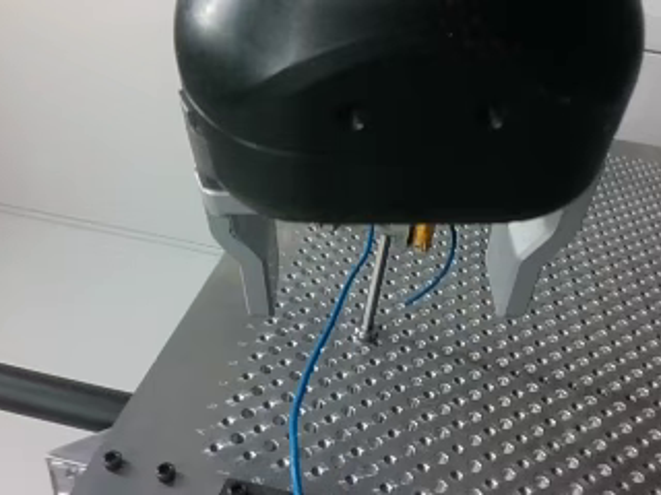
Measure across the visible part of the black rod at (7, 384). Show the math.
Physical size ≈ 2.7 cm
Edges: (2, 408), (11, 368)
Apparent size = sqrt((11 - 2)^2 + (408 - 368)^2) = 41 px
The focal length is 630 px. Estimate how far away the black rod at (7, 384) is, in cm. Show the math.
Depth = focal length * physical size / apparent size = 630 * 2.7 / 41 = 41.5 cm
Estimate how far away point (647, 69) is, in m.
1.198
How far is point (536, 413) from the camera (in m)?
0.420
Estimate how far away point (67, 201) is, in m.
1.686
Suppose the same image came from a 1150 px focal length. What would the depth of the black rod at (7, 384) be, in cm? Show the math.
Depth = focal length * physical size / apparent size = 1150 * 2.7 / 41 = 75.7 cm
